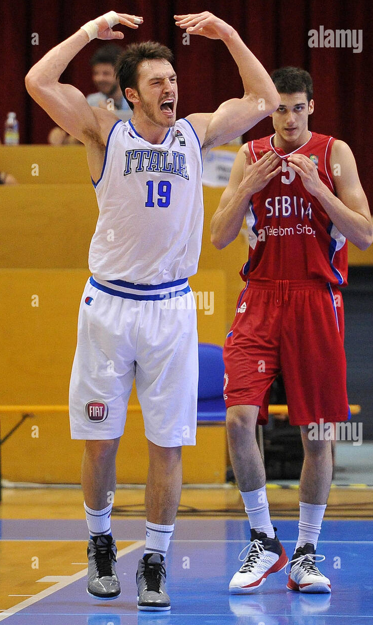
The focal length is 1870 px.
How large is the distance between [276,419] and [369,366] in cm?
726

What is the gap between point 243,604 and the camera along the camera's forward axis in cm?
707

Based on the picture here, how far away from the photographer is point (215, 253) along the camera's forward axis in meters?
16.3

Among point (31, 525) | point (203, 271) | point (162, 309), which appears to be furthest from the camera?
point (203, 271)

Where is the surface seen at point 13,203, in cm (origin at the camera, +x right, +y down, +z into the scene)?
(-148, -93, 1596)

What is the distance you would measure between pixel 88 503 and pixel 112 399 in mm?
438

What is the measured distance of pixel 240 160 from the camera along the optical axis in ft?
27.2

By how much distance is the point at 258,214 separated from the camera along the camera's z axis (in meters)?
7.96

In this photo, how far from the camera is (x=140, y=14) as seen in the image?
2420 centimetres

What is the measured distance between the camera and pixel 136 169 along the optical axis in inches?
270

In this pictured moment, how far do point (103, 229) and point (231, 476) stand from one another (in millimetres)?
8699

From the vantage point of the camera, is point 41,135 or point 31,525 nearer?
point 31,525

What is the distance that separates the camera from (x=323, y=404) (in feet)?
25.6

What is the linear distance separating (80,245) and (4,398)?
1.51 m

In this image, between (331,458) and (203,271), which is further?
(203,271)

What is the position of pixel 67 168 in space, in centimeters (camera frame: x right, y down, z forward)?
(-111, -134, 1740)

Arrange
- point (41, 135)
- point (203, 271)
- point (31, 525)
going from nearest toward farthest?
point (31, 525), point (203, 271), point (41, 135)

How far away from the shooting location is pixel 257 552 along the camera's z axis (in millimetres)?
7740

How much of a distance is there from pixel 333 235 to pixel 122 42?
1660 centimetres

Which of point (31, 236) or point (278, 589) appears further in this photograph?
point (31, 236)

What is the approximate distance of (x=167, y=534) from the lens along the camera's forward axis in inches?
274

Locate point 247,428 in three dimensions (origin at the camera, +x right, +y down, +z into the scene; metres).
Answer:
(0.25, 0.48, 7.63)

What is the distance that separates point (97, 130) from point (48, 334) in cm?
840
